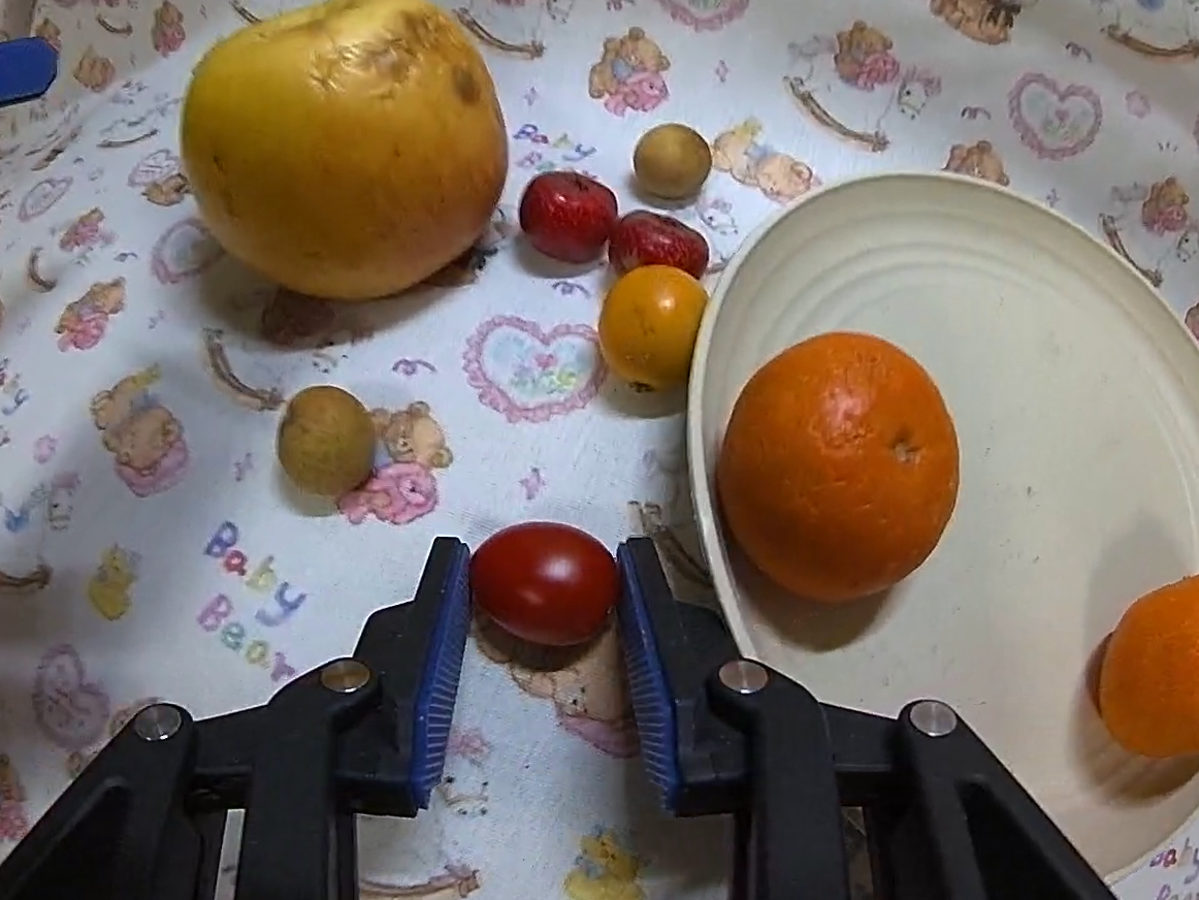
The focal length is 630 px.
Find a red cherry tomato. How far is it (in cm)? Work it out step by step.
Pixel: (545, 579)
Opposite edges: (543, 522), (543, 644)
Size in pixels = 644 - 522 = 122 px
True size: about 2.3 cm
Depth = focal length * true size / size in pixels = 630 * 2.3 / 122 = 11.9 cm
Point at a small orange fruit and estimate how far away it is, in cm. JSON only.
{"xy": [838, 468], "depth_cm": 9.5}
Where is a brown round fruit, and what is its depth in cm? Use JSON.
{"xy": [672, 155], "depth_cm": 17.9}
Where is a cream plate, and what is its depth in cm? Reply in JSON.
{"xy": [1078, 327], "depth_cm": 15.1}
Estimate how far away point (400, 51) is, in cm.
12.5
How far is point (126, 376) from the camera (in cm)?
16.4
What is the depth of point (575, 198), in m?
0.16
